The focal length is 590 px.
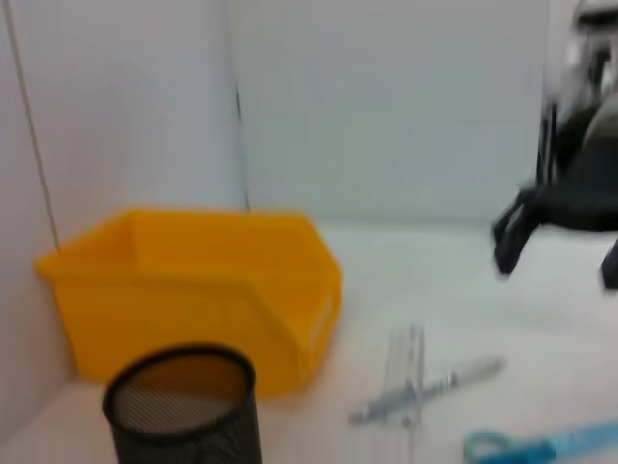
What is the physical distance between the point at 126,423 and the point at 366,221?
1.826 ft

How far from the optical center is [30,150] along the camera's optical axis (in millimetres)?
460

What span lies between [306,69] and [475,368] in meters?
0.471

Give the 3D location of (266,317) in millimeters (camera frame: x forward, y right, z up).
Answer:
(426, -25, -61)

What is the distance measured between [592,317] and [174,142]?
0.471 meters

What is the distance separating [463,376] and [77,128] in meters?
0.385

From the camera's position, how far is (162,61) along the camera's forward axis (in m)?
0.640

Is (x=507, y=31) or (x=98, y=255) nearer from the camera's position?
(x=98, y=255)

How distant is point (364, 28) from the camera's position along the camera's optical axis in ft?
2.473

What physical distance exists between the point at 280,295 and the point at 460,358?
0.558 feet

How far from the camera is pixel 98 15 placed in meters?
0.532

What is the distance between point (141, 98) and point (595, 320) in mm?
492

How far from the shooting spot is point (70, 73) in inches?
19.67

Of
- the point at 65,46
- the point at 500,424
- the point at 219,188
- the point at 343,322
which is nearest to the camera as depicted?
the point at 500,424

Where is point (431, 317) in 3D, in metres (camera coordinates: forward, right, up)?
(0.580, 0.127, -0.082)

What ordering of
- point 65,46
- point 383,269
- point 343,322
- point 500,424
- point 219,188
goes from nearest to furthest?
1. point 500,424
2. point 65,46
3. point 343,322
4. point 383,269
5. point 219,188

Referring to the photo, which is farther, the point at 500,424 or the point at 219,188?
the point at 219,188

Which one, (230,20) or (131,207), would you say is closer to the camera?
(131,207)

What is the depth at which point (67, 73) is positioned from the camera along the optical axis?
0.496 meters

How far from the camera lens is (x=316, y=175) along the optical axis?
0.841m

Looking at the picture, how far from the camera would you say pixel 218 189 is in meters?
0.792

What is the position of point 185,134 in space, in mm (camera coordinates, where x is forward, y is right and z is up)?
(696, -137, 117)

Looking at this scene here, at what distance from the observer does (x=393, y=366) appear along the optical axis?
0.498 meters
